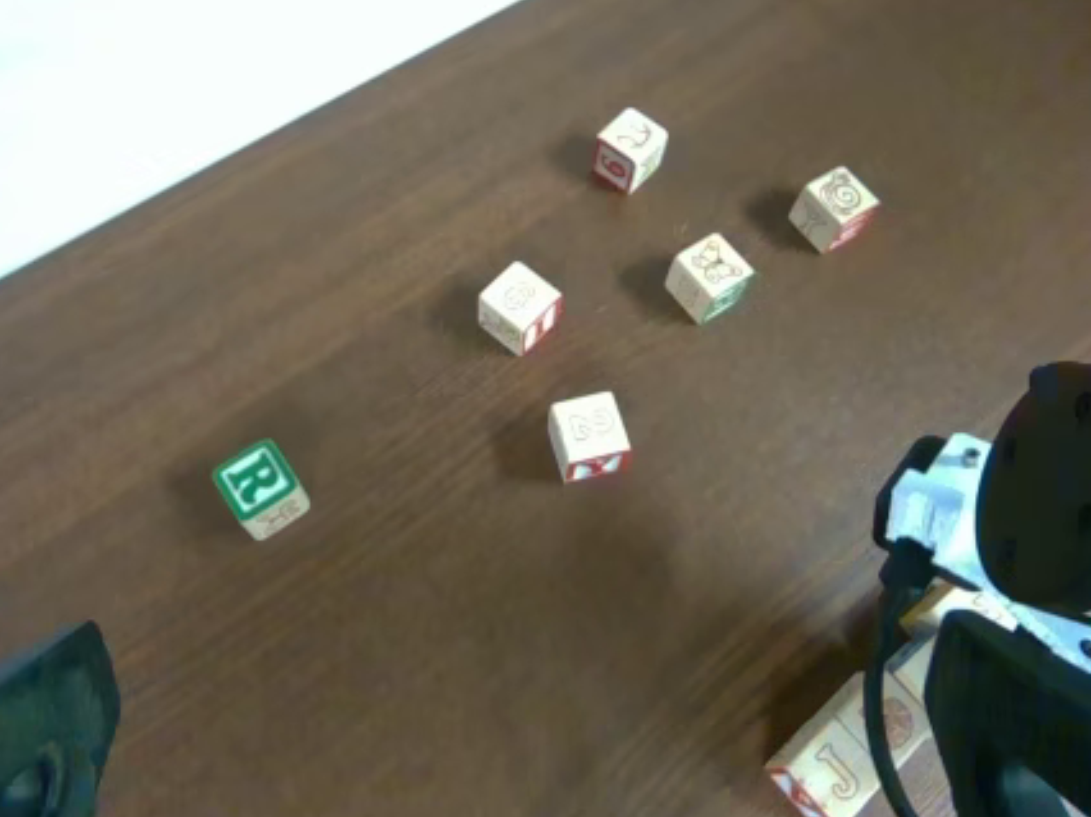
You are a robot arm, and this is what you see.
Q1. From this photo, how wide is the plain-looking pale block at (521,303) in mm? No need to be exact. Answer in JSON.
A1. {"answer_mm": 38}

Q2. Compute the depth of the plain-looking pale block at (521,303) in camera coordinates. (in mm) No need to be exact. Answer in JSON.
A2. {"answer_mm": 419}

